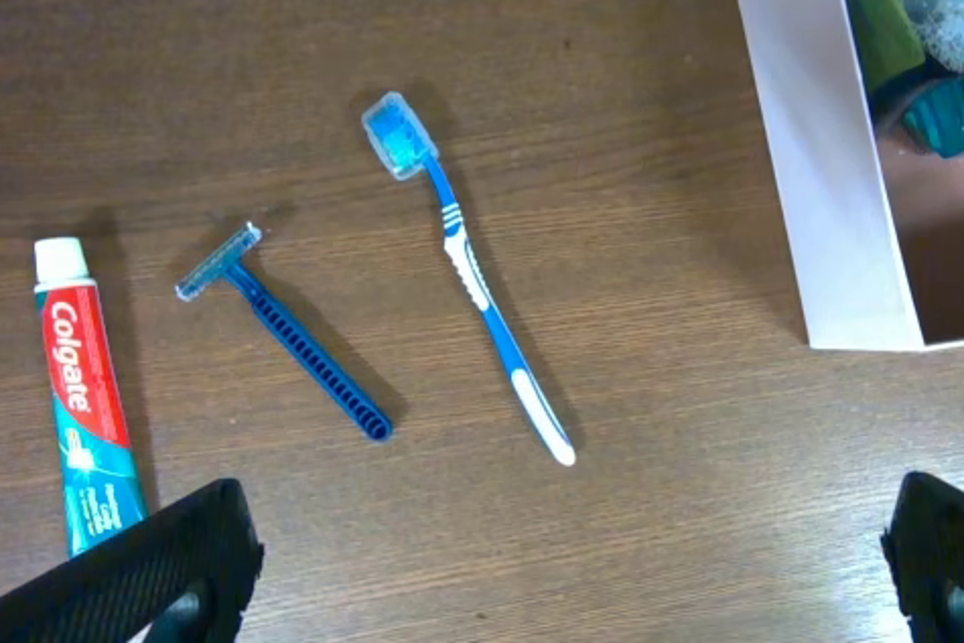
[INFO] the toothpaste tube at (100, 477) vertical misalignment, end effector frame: 12.8cm down
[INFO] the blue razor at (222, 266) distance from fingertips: 26.0cm
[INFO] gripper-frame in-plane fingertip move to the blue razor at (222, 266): 16.1cm left and 5.3cm down
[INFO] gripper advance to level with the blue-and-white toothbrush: 23.0cm
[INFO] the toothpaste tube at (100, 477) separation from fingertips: 28.1cm
